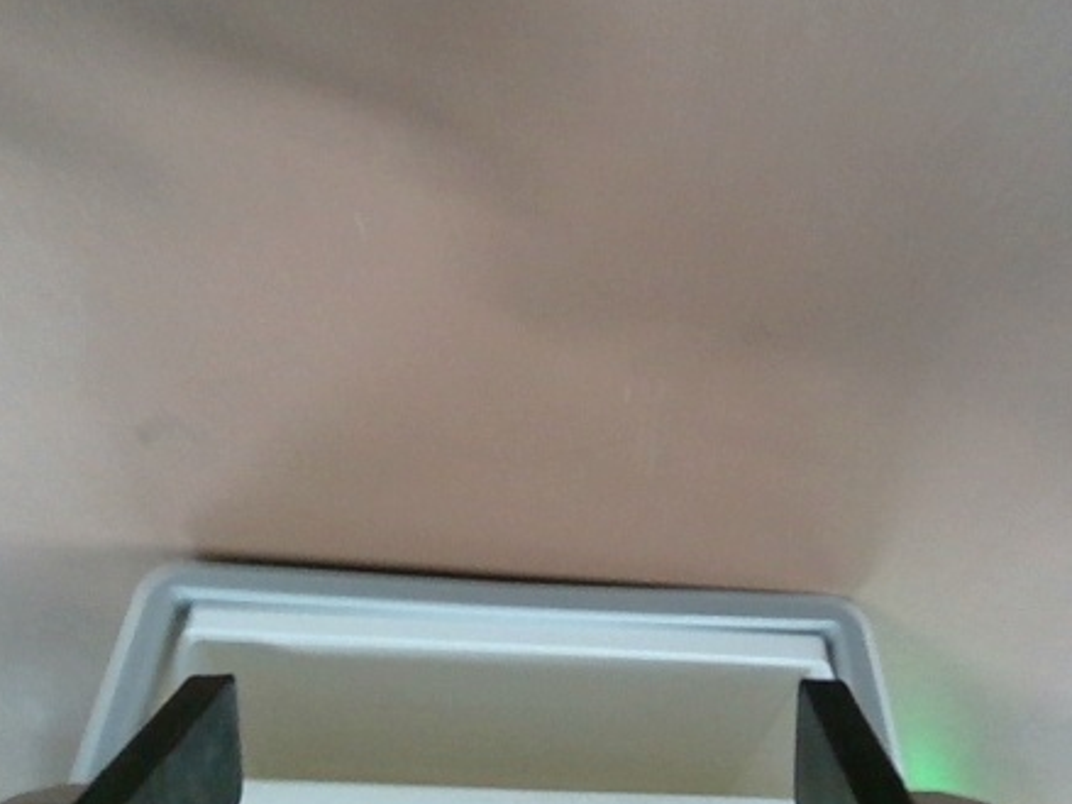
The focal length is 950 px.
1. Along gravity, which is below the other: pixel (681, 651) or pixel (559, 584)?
pixel (559, 584)
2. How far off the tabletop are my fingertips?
0.129 m
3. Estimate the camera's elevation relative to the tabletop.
0.193 m
